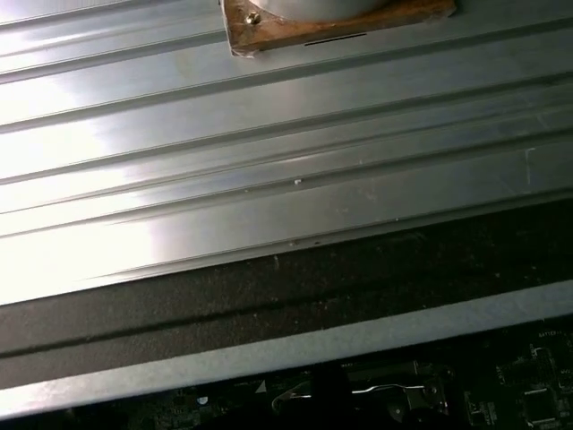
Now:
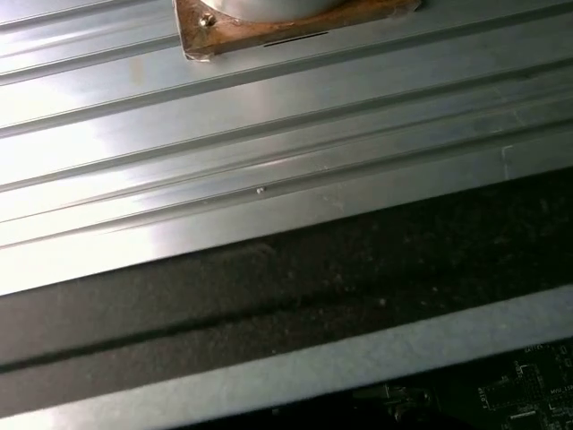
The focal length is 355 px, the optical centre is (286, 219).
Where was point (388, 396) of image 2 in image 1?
[416, 372]
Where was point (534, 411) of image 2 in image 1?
[545, 389]
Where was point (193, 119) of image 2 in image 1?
[237, 112]
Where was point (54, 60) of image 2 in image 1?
[105, 51]
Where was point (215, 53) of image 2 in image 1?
[259, 50]
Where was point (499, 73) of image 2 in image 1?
[526, 78]
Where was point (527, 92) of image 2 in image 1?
[552, 98]
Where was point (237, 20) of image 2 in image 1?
[281, 19]
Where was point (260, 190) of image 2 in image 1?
[297, 181]
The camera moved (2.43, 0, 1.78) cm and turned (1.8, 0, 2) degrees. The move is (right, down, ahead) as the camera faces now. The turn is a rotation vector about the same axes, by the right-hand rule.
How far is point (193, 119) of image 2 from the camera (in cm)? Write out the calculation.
In image 1: (237, 112)
Lens distortion: small
Corrected for the turn = (237, 112) rotated by (-1.8, 0, -2) degrees = (234, 126)
Shift in x = 234 − 193 = 41 px
Pixels from centre = 234 − 286 = -52 px
Depth = (focal length × move right − pixels from centre × move ahead) ÷ shift = (355 × 2.43 − (-52) × 1.78) ÷ 41 = (862.65 − (-92.56)) ÷ 41 = 955.21 ÷ 41 = 23.3 cm
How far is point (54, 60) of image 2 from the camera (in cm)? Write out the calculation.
In image 1: (105, 51)
Lens distortion: small
Corrected for the turn = (105, 51) rotated by (-1.8, 0, -2) degrees = (102, 71)
Shift in x = 102 − 54 = 48 px
Pixels from centre = 102 − 286 = -184 px
Depth = (focal length × move right − pixels from centre × move ahead) ÷ shift = (355 × 2.43 − (-184) × 1.78) ÷ 48 = (862.65 − (-327.52)) ÷ 48 = 1190.17 ÷ 48 = 24.8 cm
